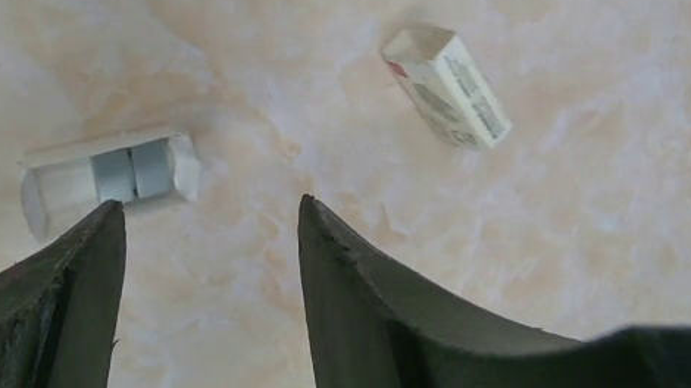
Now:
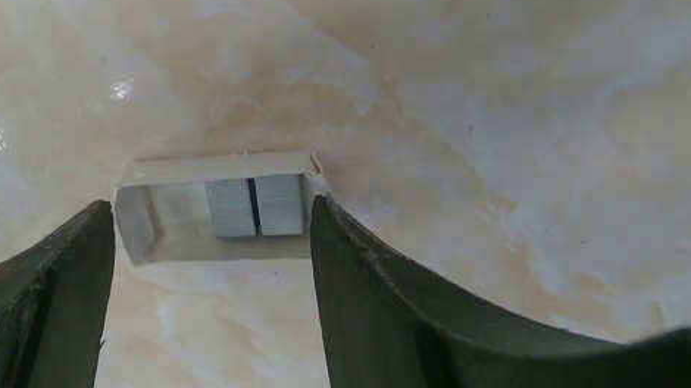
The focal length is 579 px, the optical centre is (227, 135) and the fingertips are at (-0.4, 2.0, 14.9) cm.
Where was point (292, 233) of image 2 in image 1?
[162, 192]
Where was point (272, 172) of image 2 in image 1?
[146, 140]
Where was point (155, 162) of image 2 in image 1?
[45, 151]
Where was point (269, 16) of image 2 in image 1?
[136, 24]
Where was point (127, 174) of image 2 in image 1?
[25, 162]
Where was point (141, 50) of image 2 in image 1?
[33, 55]
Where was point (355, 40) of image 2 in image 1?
[195, 39]
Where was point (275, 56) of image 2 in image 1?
[141, 54]
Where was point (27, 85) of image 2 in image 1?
out of view
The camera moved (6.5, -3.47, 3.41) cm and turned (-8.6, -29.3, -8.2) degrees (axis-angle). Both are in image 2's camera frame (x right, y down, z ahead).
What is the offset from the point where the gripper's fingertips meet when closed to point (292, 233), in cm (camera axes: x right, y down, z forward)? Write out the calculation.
Match in image 1: (162, 192)
Lens distortion: small
Corrected for the turn = (162, 192) rotated by (8.6, 29.3, 8.2) degrees = (469, 116)
Shift in x = 469 - 292 = 177 px
Pixels from centre = 469 - 227 = 242 px
Depth = (focal length × move right - pixels from centre × move ahead) / shift = (579 × 6.5 - 242 × 3.41) / 177 = (3763.5 - 825.22) / 177 = 2938.28 / 177 = 16.6 cm
Right of the camera = (x - centre x) × depth / focal length = (292 - 227) × 16.6 / 579 = 1.9 cm
Down from the camera = (y - centre y) × depth / focal length = (233 - 135) × 16.6 / 579 = 2.8 cm
From the fingertips = (right, down, depth) - fingertips = (1.9, 2.8, 16.6) - (-0.4, 2.0, 14.9) = (2.3, 0.8, 1.7) cm
Between the fingers? maybe
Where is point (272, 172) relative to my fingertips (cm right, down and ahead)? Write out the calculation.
Match in image 1: (146, 140)
Lens distortion: small
Corrected for the turn = (146, 140) rotated by (8.6, 29.3, 8.2) degrees = (460, 59)
Shift in x = 460 - 272 = 188 px
Pixels from centre = 460 - 227 = 233 px
Depth = (focal length × move right - pixels from centre × move ahead) / shift = (579 × 6.5 - 233 × 3.41) / 188 = (3763.5 - 794.53) / 188 = 2968.97 / 188 = 15.8 cm
Right of the camera = (x - centre x) × depth / focal length = (272 - 227) × 15.8 / 579 = 1.2 cm
Down from the camera = (y - centre y) × depth / focal length = (172 - 135) × 15.8 / 579 = 1.0 cm
From the fingertips = (right, down, depth) - fingertips = (1.2, 1.0, 15.8) - (-0.4, 2.0, 14.9) = (1.6, -1.0, 0.9) cm
Between the fingers? maybe
